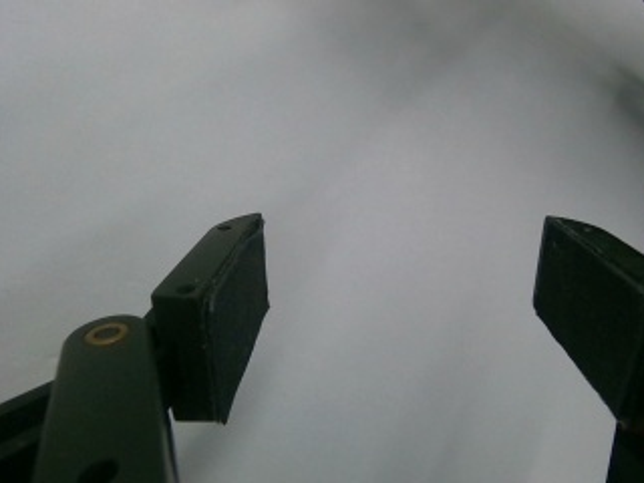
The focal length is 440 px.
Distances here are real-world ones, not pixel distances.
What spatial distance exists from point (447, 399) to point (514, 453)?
37 mm

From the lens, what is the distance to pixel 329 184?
0.648 ft

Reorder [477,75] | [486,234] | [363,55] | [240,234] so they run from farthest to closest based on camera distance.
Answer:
[477,75], [363,55], [486,234], [240,234]

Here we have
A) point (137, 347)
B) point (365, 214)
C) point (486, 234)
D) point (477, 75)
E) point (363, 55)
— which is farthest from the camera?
point (477, 75)

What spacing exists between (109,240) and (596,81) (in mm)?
362

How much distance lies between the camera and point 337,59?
0.767 ft

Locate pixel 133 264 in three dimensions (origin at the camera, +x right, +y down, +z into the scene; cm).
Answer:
(-6.4, 0.8, 15.4)

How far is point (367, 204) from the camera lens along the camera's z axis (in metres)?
0.200

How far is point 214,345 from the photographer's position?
7.4cm

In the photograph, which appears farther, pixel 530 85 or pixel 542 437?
pixel 530 85

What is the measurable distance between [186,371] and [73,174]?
0.117 meters

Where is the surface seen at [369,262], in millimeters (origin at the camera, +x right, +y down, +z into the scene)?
(21, 9, 188)

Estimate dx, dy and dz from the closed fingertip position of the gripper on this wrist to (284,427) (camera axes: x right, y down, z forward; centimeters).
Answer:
(-3.2, 6.1, 3.8)

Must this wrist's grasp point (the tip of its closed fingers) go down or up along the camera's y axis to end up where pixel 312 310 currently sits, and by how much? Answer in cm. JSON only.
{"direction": "down", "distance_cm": 2.5}

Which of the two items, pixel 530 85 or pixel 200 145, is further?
pixel 530 85

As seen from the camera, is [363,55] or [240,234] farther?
[363,55]

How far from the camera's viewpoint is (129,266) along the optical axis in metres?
0.154

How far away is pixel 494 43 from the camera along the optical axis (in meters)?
0.297

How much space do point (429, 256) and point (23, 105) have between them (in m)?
0.170

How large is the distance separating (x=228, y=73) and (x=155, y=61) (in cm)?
3.0

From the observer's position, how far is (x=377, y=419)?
16.0 centimetres

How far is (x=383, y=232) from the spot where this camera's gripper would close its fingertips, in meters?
0.088

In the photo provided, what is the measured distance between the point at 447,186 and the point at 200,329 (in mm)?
179

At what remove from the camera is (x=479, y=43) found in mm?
291

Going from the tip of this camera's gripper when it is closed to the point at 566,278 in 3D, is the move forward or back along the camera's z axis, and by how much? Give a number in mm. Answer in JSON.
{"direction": "back", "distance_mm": 22}

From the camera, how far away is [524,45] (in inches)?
12.24

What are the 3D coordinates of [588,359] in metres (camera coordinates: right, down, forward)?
(0.052, 0.023, 0.080)
